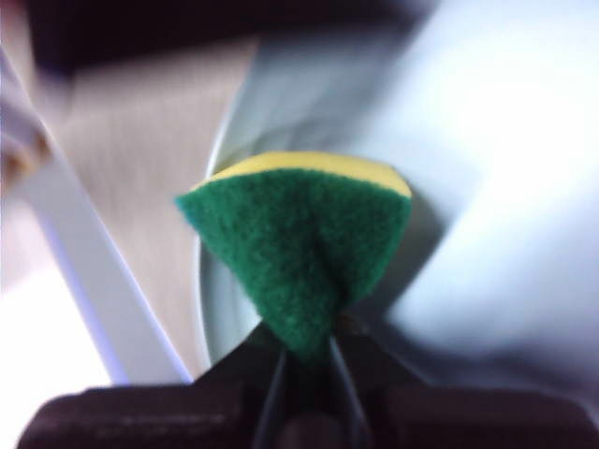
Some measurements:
Along the camera's viewing axis, point (524, 108) is one hundred eight millimetres out.
From the camera's viewpoint, the farther of point (372, 218) and point (241, 167) is point (241, 167).
The z-distance from the camera to point (397, 88) is one hundred twenty-one millimetres.
Looking through the camera, point (449, 267) is about one hundred twenty-two millimetres away.
